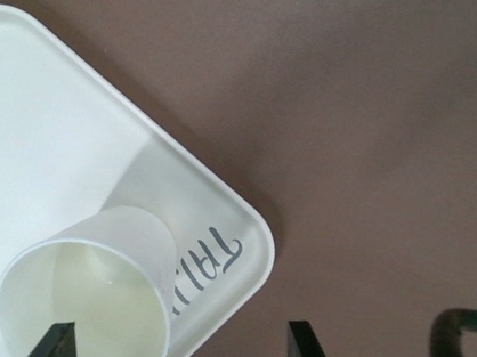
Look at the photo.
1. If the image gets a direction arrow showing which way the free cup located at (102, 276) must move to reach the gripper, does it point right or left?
Right.
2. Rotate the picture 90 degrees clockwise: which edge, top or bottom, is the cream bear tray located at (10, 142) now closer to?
Top.
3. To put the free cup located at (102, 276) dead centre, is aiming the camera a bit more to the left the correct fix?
Yes.
